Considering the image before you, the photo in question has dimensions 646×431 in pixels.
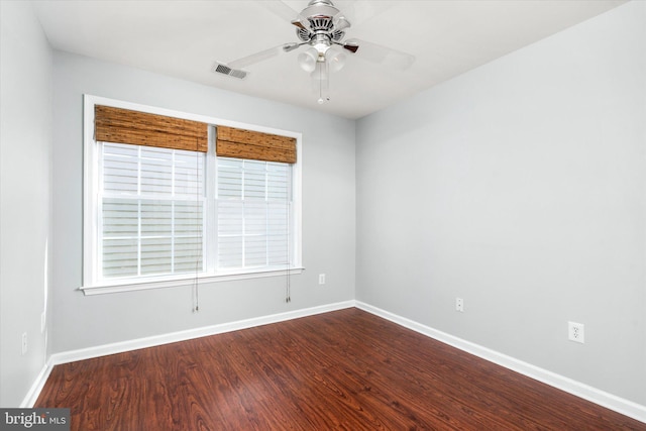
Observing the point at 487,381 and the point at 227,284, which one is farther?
the point at 227,284

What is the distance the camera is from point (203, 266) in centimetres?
333

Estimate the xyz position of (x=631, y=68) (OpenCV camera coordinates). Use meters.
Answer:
(1.95, -0.93, 2.00)

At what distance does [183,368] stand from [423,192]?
2.81 metres

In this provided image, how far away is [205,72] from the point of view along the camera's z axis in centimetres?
299

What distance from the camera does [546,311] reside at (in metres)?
2.41

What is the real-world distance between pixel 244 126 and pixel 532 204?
288 centimetres

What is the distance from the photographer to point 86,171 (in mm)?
2734

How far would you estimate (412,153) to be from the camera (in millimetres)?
3557

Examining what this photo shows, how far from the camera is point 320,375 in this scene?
2.45 m

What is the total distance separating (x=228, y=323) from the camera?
3.41 m

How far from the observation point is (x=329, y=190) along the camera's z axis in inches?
165

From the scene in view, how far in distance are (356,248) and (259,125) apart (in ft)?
6.74

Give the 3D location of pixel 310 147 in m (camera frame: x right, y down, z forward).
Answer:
(-0.16, -0.86, 4.03)

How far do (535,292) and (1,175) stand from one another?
3482mm

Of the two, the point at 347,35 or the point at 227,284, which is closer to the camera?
the point at 347,35

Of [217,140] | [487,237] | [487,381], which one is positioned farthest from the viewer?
[217,140]

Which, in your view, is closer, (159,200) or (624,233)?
(624,233)

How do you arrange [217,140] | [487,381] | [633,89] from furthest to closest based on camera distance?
[217,140] > [487,381] > [633,89]

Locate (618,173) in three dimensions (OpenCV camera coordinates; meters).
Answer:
(1.93, -0.28, 2.06)

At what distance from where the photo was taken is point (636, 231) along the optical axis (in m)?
1.98

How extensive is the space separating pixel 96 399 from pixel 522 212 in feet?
11.2

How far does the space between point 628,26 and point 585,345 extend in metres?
2.11
